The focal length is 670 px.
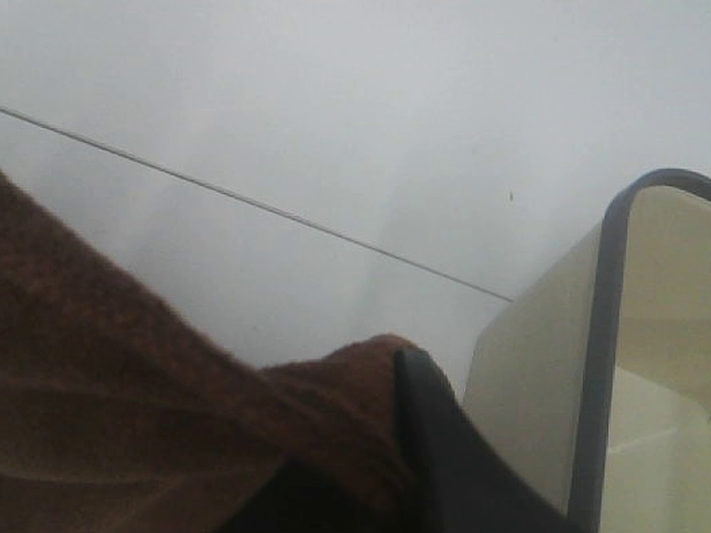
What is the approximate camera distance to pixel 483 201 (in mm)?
569

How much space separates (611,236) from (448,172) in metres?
0.252

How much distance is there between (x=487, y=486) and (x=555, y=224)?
0.530 metres

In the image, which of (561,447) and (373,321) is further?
(373,321)

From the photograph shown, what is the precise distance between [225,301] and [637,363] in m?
0.320

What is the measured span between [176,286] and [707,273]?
13.61 inches

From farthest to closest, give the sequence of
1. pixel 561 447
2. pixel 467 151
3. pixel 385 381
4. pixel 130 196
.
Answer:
pixel 467 151
pixel 130 196
pixel 561 447
pixel 385 381

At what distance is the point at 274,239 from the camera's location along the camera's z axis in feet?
1.660

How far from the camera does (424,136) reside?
1.896ft

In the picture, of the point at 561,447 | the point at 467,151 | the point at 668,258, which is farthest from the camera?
the point at 467,151

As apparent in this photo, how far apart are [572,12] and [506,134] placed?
0.191 m

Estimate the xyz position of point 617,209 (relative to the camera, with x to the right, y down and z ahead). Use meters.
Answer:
(0.134, -0.029, 0.340)

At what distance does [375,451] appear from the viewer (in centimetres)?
8.8

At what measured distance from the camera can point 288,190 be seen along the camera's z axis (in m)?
0.524

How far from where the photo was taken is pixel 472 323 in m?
0.524

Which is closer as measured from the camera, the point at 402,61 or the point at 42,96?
the point at 42,96

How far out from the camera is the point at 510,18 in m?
0.660

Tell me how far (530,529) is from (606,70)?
2.243 feet

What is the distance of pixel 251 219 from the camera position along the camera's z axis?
1.664 ft

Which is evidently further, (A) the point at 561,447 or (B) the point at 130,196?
(B) the point at 130,196

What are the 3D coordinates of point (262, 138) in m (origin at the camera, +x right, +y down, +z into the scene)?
(-0.074, -0.102, 0.535)

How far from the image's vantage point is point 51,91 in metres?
0.502

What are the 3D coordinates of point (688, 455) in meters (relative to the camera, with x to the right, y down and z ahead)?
(0.260, 0.147, 0.528)
